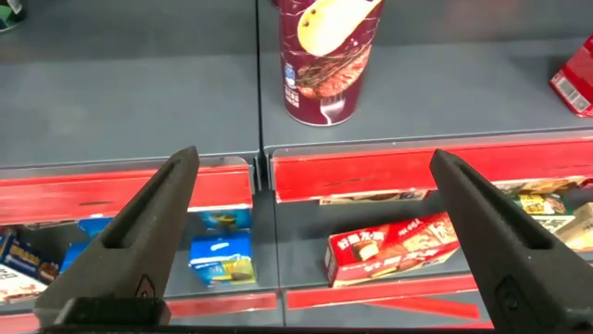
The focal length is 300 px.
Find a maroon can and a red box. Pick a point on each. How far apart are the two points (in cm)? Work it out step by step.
Maroon can: at (328, 27), depth ≈ 18.2 cm
Red box: at (372, 253), depth ≈ 46.6 cm
Difference in the image plane ≈ 24.0 cm
Depth difference = 46.6 − 18.2 = 28.4 cm
Distance = √(difference in the image plane² + depth difference²) = √(24.0² + 28.4²) = 37.2 cm
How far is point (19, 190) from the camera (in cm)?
22.6
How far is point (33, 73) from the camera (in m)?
0.30
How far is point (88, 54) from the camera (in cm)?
32.3
